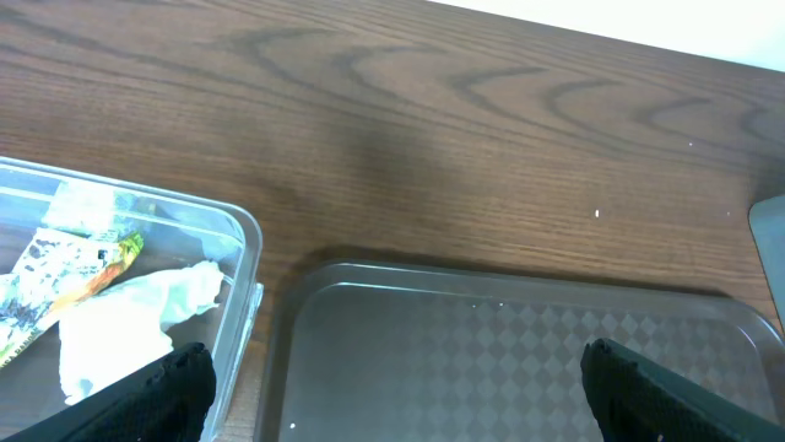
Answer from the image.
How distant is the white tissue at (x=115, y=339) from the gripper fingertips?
21.1 centimetres.
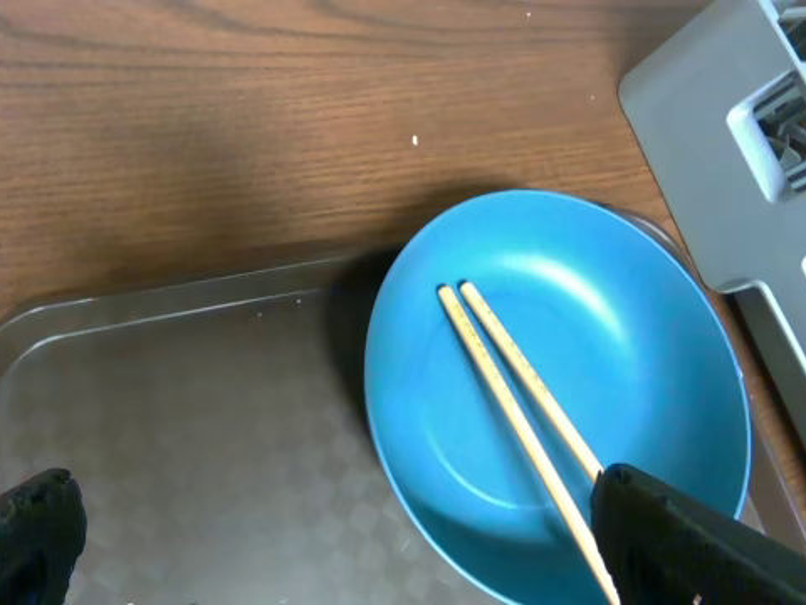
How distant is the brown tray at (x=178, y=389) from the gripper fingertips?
18.3 centimetres.
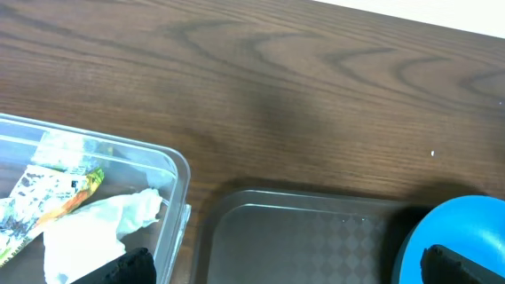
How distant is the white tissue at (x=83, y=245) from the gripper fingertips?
21.1 centimetres.
